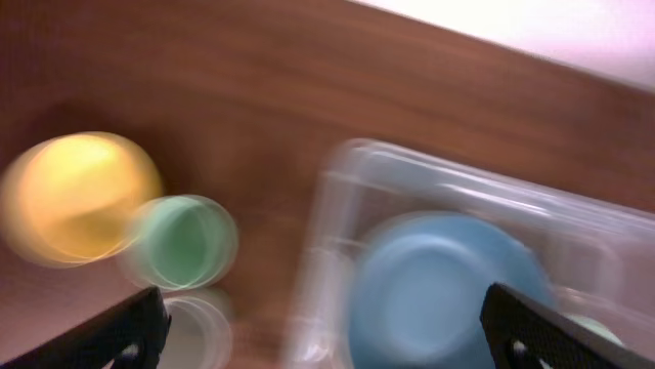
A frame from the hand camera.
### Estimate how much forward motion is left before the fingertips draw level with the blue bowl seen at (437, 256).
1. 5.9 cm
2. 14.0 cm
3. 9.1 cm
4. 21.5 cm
4

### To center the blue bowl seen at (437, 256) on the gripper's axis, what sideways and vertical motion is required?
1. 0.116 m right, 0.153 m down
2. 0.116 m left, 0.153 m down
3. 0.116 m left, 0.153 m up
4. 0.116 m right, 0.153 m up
1

